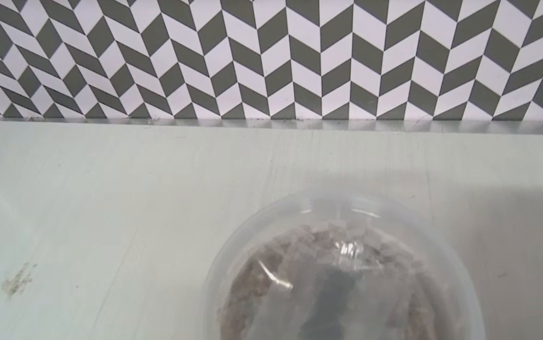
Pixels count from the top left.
How far away from the viewer does the surface at (44, 168) sit? -> I'd estimate 22.8 centimetres.
Estimate the camera's range to the surface at (509, 251). -> I'd estimate 16.4 centimetres.
Tell me the distance between the camera and the surface at (246, 22). -> The depth is 27.9 centimetres.
which is deeper the surface at (460, 18) or the surface at (196, 236) -> The surface at (460, 18).
Distance, the surface at (57, 86) to the surface at (44, 168)? -> Roughly 14.7 centimetres.
Would the surface at (57, 86) be more than 80 centimetres from the camera in this shot? (yes/no) -> No.
